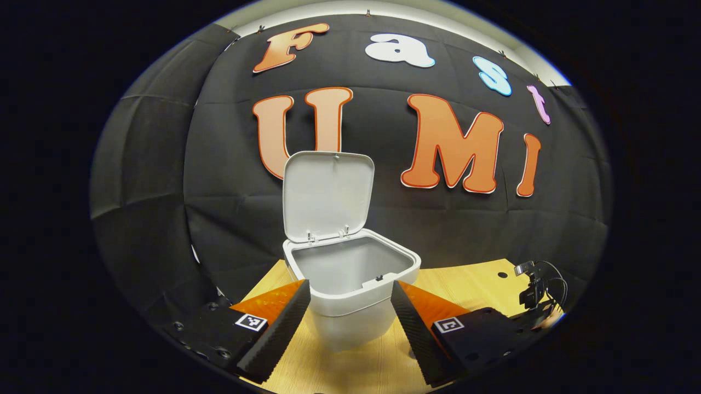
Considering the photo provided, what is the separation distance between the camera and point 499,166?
433mm

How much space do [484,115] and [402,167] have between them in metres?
0.375

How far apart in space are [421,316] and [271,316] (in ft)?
0.296

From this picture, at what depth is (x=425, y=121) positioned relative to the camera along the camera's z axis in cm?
41.1

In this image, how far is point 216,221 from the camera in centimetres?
49.0

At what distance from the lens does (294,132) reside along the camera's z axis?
17.57 inches

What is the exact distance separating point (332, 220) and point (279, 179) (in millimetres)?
256

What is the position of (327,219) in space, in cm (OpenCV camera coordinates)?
(-5.3, 4.4, 37.3)

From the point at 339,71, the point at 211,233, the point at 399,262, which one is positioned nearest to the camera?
the point at 399,262

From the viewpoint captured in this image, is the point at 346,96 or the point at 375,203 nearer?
the point at 346,96

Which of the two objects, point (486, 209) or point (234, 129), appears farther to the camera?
point (486, 209)

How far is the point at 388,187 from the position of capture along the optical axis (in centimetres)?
49.2

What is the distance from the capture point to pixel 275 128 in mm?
442

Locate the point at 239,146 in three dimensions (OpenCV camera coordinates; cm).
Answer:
(-35.8, -19.8, 45.0)

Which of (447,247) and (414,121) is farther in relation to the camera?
(447,247)

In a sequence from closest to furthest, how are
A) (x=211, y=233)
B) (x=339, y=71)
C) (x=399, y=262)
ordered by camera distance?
1. (x=399, y=262)
2. (x=339, y=71)
3. (x=211, y=233)

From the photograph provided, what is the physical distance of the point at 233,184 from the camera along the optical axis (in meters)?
0.478

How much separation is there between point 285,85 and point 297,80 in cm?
4.3

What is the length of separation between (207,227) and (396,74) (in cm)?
85.7

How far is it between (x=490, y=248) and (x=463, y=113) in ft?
2.106

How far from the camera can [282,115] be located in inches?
16.80

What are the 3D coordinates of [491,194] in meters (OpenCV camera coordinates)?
(0.494, -0.028, 0.475)

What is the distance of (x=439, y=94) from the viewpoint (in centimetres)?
38.8
